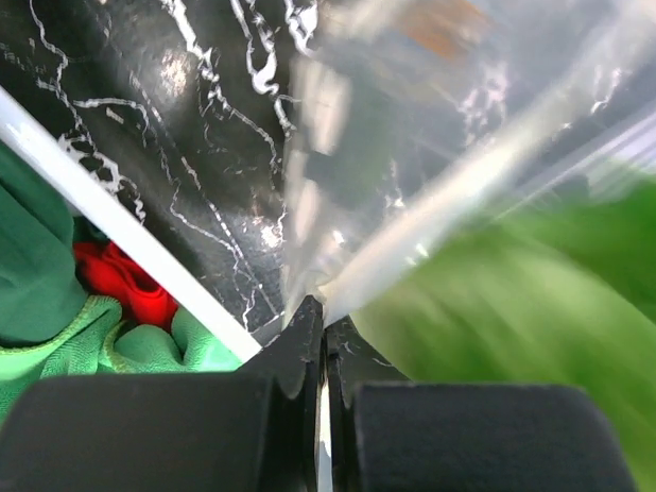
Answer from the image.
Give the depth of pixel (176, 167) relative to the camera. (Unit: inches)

11.2 in

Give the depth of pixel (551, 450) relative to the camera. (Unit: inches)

1.2 in

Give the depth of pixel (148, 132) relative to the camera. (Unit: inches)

10.6 in

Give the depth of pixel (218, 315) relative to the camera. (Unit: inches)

8.7 in

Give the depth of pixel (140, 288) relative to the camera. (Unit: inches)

8.9 in

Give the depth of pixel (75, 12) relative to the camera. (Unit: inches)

9.1 in

